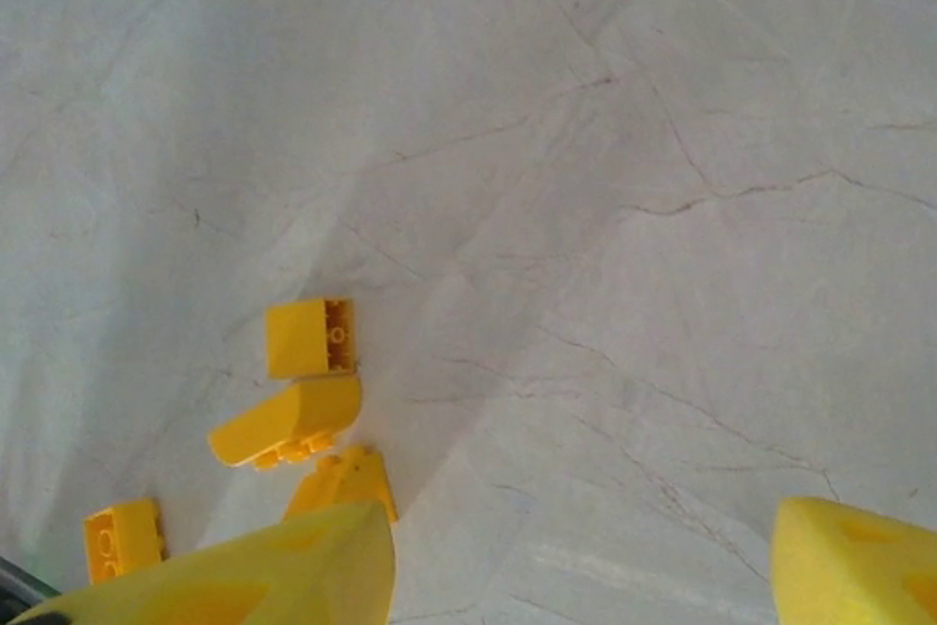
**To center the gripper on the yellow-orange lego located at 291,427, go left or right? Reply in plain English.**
Left, judging by the image.

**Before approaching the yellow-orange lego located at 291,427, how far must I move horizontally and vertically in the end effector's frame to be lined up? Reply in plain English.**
You'd move 11.0 centimeters to the left and 10.3 centimeters down.

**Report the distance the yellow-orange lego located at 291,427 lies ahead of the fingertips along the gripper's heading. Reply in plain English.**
15.0 centimeters more.

